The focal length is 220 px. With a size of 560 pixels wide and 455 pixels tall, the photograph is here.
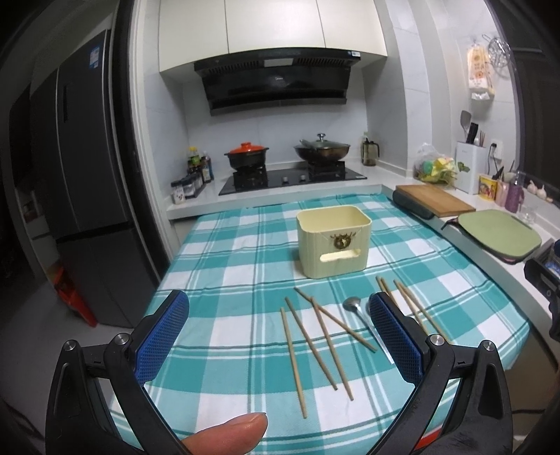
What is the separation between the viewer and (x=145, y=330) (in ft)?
0.233

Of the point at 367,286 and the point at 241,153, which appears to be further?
the point at 241,153

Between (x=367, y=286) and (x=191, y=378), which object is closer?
(x=191, y=378)

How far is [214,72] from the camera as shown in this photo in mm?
895

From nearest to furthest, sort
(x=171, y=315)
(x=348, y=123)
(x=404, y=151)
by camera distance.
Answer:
(x=171, y=315) < (x=404, y=151) < (x=348, y=123)

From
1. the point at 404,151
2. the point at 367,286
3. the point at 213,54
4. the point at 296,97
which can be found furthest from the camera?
the point at 296,97

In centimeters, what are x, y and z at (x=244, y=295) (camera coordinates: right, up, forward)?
(-7.4, -14.0, 46.2)

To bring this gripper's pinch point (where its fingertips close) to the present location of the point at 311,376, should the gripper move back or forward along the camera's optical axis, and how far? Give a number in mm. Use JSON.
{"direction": "forward", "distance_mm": 143}

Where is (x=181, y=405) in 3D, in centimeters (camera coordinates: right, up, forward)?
(-14.8, -26.5, 22.6)

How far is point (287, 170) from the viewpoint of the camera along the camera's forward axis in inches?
52.43

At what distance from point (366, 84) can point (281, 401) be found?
166.5cm

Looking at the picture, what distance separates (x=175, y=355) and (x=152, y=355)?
1.096ft

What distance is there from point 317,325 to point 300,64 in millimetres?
1264

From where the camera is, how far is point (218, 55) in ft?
2.533

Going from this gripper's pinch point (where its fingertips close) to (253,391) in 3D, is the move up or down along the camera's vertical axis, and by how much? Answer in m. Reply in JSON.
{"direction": "down", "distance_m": 0.204}

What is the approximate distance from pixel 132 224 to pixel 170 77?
857 mm

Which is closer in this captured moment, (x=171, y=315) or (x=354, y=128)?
(x=171, y=315)

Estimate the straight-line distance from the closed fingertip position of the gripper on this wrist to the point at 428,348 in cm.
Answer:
9.2

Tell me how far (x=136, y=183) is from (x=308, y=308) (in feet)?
2.735

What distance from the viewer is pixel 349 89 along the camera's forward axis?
120.4cm

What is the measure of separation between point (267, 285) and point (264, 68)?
3.744 feet

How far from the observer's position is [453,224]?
0.497 metres

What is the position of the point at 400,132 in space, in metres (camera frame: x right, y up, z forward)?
(0.676, 0.549, 0.970)

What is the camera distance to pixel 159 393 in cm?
23.8

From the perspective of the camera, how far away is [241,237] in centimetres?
71.5

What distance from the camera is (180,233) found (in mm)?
967

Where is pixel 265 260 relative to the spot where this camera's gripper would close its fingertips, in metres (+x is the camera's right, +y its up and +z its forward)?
(-0.035, -0.043, 0.445)
